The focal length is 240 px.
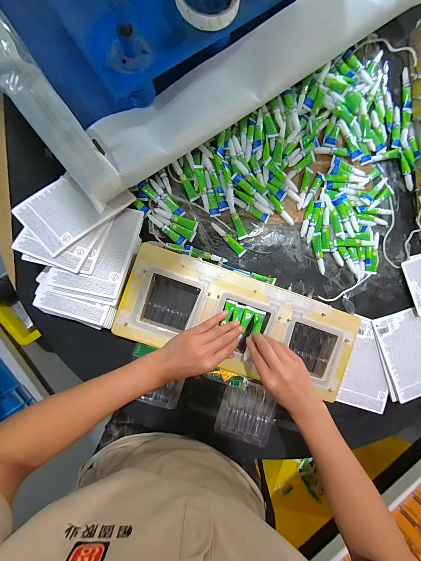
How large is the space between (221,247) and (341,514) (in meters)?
0.438

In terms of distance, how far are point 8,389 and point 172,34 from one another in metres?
0.770

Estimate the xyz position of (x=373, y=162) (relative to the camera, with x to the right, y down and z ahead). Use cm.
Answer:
(32.6, -23.5, 47.1)

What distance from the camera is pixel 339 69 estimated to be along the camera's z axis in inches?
18.30

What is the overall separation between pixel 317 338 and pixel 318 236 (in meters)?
0.195

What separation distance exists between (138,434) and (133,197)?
440 millimetres

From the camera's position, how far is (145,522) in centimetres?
21.8

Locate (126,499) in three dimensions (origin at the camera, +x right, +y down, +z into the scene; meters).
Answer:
(-0.083, 0.220, 0.235)

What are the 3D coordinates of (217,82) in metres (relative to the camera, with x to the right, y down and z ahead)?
(0.012, -0.299, 0.369)

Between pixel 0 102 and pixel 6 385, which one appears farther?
pixel 6 385

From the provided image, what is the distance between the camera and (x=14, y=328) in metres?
0.623

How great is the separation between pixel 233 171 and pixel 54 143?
0.285 meters

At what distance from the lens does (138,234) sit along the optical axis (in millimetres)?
437

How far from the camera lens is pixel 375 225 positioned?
470 mm

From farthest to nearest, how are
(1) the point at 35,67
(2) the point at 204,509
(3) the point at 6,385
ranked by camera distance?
(3) the point at 6,385
(1) the point at 35,67
(2) the point at 204,509

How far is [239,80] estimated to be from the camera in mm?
372

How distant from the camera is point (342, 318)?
433mm

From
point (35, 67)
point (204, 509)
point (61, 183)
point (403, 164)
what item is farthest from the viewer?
point (403, 164)

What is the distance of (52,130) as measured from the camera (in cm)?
36.5

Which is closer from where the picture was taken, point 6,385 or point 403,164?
point 403,164

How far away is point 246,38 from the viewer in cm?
35.0

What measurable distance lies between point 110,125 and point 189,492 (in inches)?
19.48

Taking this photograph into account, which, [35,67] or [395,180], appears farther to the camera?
[395,180]
